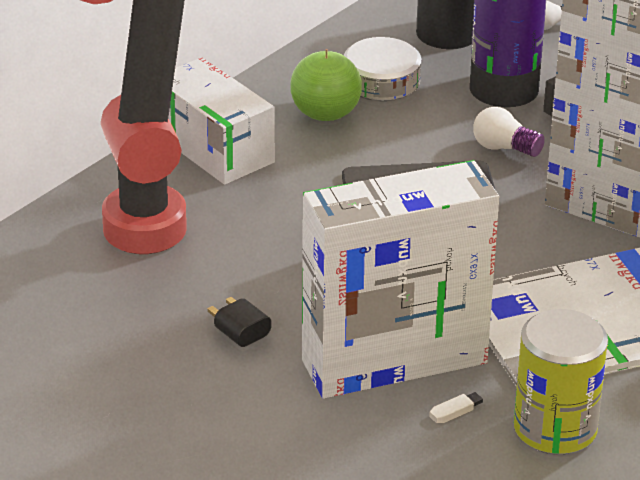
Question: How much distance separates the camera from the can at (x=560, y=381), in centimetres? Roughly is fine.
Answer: 184

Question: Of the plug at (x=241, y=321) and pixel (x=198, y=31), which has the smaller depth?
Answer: plug at (x=241, y=321)

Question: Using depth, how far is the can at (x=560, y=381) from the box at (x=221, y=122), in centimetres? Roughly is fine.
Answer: 52

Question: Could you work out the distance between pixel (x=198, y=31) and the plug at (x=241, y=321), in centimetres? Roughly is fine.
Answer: 65

